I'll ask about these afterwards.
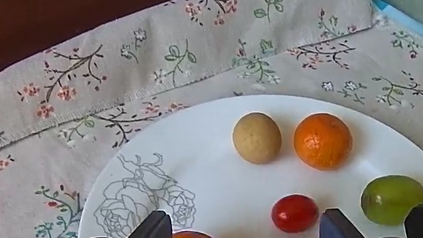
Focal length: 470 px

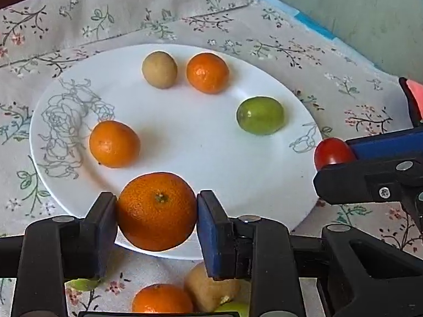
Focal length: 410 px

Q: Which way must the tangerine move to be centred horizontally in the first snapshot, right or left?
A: left
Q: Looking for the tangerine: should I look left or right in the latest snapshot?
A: left
